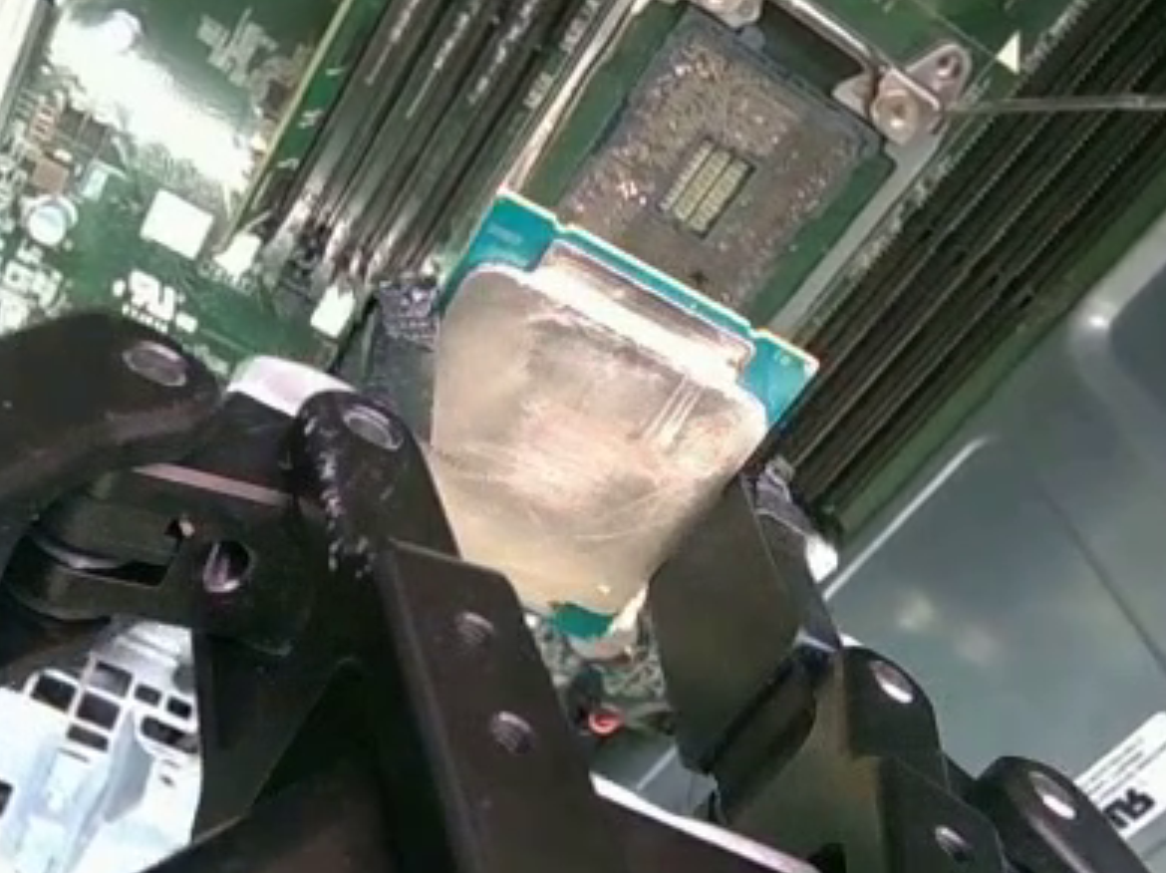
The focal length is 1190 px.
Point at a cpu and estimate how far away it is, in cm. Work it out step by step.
Location: (584, 432)
Edge pixels: (435, 341), (705, 503)
Size in the image = √((705 - 435)² + (503 - 341)²) = 315 px
True size ≈ 4.0 cm
Depth = focal length × true size / size in the image = 1190 × 4.0 / 315 = 15.1 cm
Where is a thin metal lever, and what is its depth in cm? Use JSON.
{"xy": [1107, 97], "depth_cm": 22.1}
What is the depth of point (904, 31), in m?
0.239
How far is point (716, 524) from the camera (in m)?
0.150
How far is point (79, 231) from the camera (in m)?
0.265
